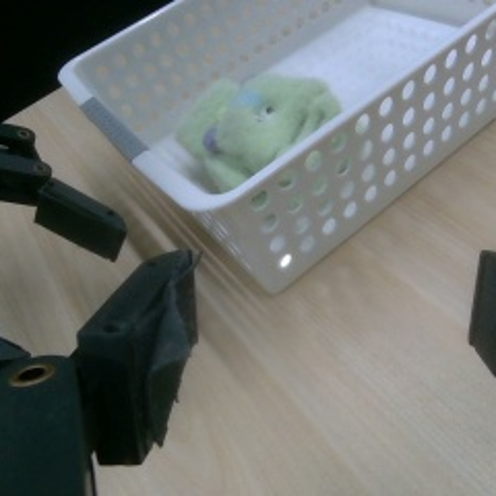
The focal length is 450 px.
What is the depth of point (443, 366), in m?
0.197
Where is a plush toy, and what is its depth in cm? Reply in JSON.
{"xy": [253, 118], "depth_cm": 25.6}
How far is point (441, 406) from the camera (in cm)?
18.7
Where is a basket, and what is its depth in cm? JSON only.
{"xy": [426, 65], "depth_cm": 20.5}
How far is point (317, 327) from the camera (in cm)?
22.5
